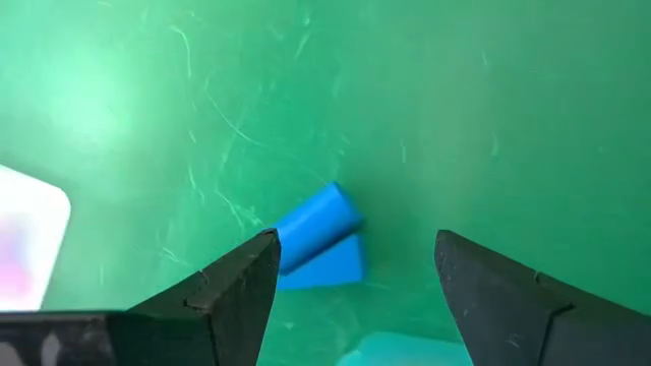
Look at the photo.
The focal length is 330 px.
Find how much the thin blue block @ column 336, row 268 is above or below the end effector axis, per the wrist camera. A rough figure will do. down by 0.06m
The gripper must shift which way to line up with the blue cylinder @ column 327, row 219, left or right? left
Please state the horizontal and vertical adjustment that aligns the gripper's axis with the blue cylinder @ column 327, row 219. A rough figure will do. left by 0.01m, down by 0.03m
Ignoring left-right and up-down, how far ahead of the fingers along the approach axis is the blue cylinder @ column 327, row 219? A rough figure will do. 0.08m
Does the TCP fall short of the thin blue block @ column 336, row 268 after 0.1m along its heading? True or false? false
